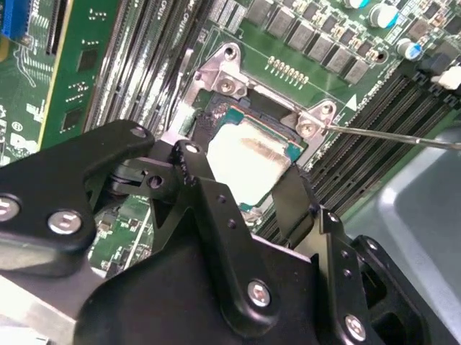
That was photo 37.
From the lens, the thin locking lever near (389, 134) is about one hundred fifty millimetres away.
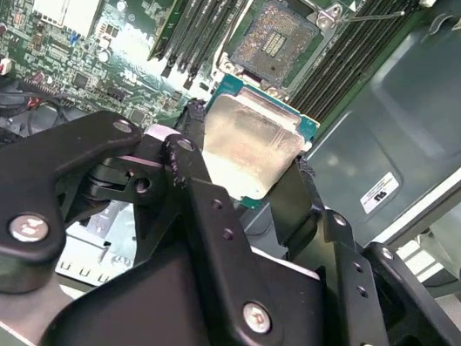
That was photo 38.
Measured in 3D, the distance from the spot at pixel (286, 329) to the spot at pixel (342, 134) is two hundred sixty-five millimetres.
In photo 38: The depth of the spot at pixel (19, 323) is fifty-six millimetres.
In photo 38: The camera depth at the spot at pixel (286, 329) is seventy-two millimetres.
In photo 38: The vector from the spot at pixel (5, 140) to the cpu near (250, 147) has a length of two hundred seventeen millimetres.
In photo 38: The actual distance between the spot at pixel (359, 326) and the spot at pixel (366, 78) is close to two hundred seventy-four millimetres.
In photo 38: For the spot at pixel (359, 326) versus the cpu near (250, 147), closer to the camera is the spot at pixel (359, 326).
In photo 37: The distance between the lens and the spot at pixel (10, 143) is one hundred fifty-seven millimetres.
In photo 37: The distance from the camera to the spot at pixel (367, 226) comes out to one hundred seventy-three millimetres.
